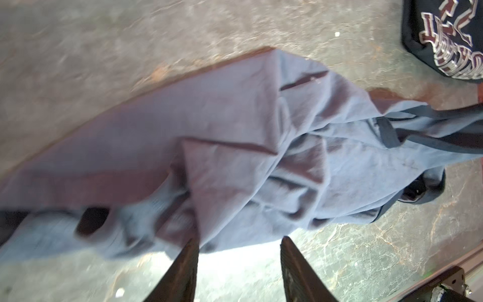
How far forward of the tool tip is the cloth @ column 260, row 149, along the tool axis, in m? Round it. 0.09
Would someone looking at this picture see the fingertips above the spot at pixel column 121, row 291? yes
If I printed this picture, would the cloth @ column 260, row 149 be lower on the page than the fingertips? no
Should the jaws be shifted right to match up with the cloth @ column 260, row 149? yes
